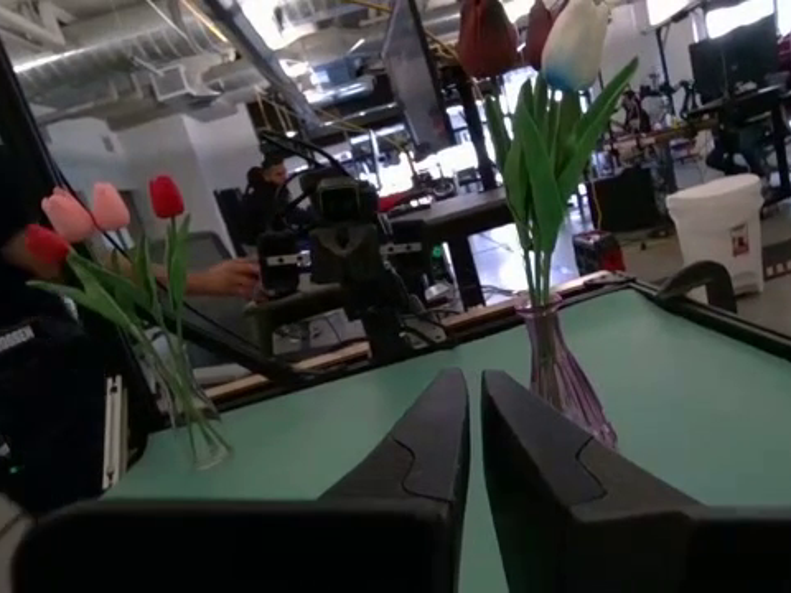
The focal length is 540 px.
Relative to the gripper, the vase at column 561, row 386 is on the right.
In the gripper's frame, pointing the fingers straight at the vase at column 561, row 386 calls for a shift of 0.09 metres to the right and 0.14 metres down.
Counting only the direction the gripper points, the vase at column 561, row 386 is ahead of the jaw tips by 0.24 metres.
